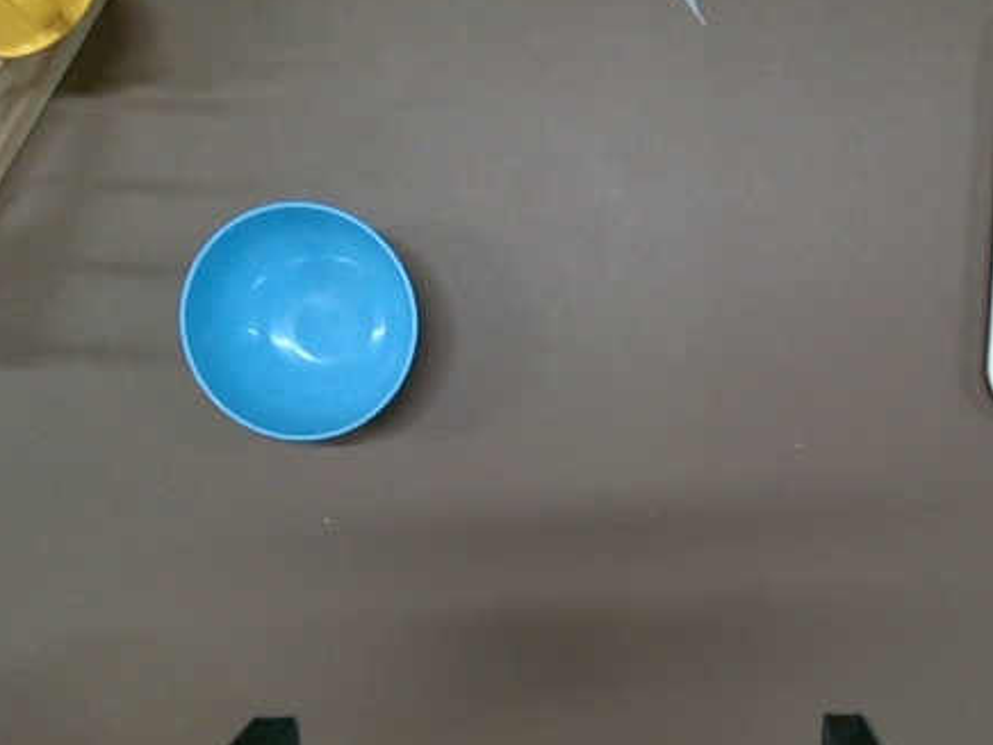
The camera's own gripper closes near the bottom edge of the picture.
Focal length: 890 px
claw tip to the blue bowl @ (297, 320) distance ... 42.7 cm
